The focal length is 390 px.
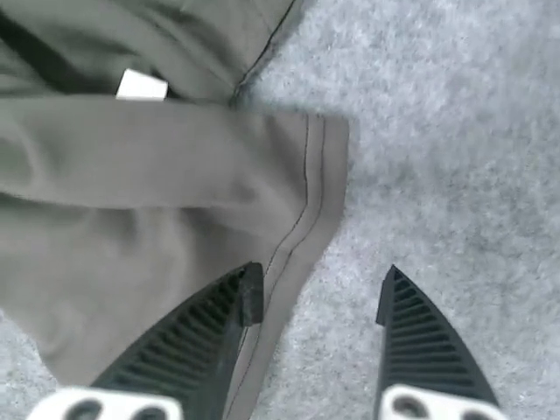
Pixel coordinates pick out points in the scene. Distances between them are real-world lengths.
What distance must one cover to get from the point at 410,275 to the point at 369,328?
36 mm

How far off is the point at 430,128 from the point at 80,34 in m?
0.142

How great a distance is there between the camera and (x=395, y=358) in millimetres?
89

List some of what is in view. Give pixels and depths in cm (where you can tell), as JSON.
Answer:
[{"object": "crumpled olive-green cloth shirt", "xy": [149, 201]}, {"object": "grey felt-covered bench", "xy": [446, 131], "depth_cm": 16.8}]

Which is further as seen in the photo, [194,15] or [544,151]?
[544,151]

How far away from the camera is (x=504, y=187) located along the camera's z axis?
177 millimetres

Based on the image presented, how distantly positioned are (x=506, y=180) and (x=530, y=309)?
7.3 centimetres

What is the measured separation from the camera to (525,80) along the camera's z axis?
6.33 inches

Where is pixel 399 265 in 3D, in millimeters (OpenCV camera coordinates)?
(53, 27, 190)

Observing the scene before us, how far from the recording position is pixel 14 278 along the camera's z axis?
0.176 meters

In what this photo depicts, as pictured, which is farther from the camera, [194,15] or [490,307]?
[490,307]

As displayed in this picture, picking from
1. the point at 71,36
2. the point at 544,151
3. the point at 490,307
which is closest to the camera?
the point at 71,36

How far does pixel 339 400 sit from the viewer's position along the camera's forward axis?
0.715 feet

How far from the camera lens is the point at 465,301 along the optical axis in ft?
0.649

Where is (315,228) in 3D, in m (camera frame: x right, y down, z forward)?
(0.012, 0.008, 0.178)

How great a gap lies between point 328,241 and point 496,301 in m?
0.092

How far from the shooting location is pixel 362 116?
164 mm

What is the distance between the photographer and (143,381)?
0.081 meters
